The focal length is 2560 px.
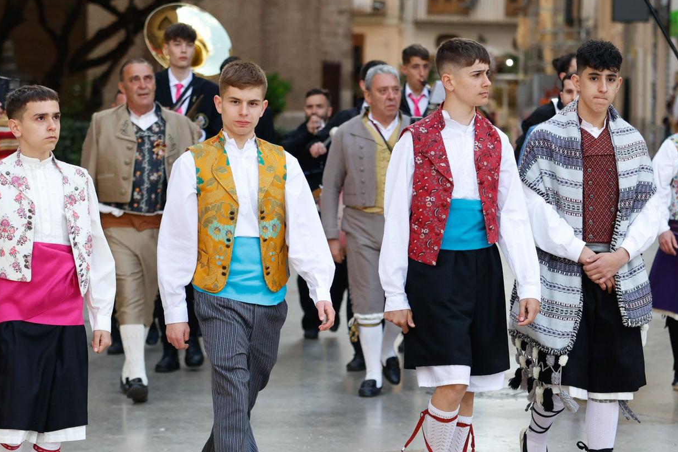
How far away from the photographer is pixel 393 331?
17014 millimetres

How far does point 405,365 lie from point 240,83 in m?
1.34

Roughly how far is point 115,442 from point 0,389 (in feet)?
12.8

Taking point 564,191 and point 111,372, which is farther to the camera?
point 111,372

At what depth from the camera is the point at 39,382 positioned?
9945mm

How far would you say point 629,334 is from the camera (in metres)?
11.0

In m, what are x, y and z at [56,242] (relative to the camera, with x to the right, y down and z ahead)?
(-1.12, 0.07, 10.17)

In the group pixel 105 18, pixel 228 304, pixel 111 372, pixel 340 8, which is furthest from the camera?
pixel 340 8

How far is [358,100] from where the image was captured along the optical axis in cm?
3010

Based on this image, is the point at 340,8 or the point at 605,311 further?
the point at 340,8

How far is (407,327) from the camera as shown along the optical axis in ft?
34.3

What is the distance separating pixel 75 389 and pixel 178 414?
16.9 feet

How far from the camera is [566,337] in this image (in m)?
10.9

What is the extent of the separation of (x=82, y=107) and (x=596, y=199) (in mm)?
38013

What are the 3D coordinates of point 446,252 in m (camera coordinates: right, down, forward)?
(0.44, 0.11, 10.49)

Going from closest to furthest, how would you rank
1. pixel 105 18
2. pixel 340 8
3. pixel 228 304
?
pixel 228 304 < pixel 105 18 < pixel 340 8

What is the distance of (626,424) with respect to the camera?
1486 cm

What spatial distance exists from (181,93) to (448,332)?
7.66 m

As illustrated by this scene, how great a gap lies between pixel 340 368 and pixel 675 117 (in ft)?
70.0

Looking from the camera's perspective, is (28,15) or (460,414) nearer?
(460,414)

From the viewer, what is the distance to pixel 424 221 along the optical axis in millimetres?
10468

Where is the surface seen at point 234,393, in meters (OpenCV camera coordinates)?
(-0.42, 0.67, 10.17)

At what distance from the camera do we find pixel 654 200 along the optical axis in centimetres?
1111
